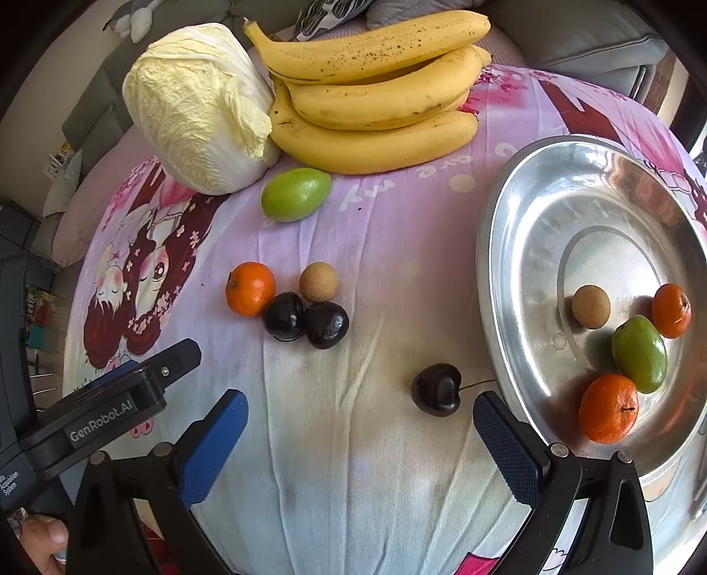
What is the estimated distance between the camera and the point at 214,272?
0.207 meters

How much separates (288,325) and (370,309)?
0.168 ft

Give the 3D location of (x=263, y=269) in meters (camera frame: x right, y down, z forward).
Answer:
(-0.063, -0.029, 0.172)

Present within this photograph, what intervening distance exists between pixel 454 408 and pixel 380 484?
2.46 inches

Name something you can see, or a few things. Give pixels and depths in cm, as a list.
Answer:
- steel tray (508, 248): 13.7 cm
- longan (319, 282): 15.9 cm
- green fruit (296, 193): 17.3 cm
- cabbage (199, 106): 11.6 cm
- cartoon-print cloth (354, 487): 13.7 cm
- bananas (376, 102): 14.2 cm

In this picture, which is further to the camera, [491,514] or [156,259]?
[156,259]

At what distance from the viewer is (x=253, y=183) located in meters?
0.227

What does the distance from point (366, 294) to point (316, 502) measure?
0.451 ft

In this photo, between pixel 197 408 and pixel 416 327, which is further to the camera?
pixel 197 408

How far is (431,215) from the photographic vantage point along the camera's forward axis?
16.8 centimetres

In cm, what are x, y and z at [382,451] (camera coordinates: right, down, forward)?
(1.3, 7.9, 13.9)

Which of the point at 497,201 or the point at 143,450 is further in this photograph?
the point at 143,450

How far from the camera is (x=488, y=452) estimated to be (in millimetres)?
124

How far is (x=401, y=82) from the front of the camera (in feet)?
0.451

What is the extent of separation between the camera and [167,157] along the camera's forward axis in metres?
0.149

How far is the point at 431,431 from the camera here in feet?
0.446

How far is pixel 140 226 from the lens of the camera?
26.7cm

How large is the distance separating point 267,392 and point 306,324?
5.6cm
